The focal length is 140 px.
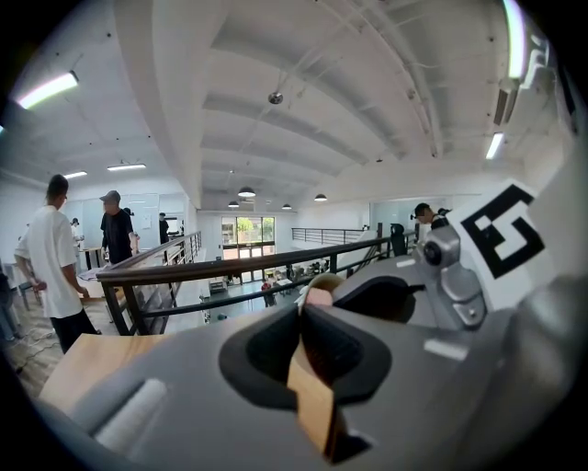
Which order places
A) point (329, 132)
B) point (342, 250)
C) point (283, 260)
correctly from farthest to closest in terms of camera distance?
1. point (329, 132)
2. point (342, 250)
3. point (283, 260)

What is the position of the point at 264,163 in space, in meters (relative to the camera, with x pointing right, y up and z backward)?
(-1.315, 2.788, -4.927)

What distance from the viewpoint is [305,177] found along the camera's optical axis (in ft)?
20.89

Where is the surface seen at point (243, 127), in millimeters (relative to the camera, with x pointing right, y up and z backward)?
(-1446, 2881, -3013)

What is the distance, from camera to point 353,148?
168.40 inches

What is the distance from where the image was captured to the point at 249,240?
7.34m

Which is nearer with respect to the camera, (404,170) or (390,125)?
(390,125)

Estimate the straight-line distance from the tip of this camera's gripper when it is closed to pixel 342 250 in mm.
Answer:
1230

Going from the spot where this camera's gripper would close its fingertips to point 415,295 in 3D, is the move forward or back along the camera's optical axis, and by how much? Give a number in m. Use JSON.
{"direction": "back", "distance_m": 0.022}

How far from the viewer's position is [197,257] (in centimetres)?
456.8

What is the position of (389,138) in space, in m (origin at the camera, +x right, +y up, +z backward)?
(2.730, 2.923, -3.234)

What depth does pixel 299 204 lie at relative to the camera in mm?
7821

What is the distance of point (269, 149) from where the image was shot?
14.167 ft

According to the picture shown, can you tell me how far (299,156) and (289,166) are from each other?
0.58 meters

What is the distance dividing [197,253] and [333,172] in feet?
22.77

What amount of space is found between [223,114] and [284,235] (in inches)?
245.78

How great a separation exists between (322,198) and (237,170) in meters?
3.73

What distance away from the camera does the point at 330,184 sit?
6.50m

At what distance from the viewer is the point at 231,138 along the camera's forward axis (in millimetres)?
3372

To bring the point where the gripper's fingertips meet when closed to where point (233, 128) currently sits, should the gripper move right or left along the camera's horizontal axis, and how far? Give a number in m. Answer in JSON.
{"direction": "left", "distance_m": 1.730}

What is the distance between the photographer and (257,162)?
4801 mm

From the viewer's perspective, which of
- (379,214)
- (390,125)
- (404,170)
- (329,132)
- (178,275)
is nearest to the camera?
(178,275)

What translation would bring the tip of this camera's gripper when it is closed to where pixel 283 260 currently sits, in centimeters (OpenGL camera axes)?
(-10.7, -11.6, -80.2)

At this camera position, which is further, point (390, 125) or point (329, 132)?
point (329, 132)

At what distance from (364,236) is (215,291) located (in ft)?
25.71

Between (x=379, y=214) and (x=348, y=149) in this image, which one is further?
(x=379, y=214)

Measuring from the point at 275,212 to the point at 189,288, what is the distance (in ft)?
19.61
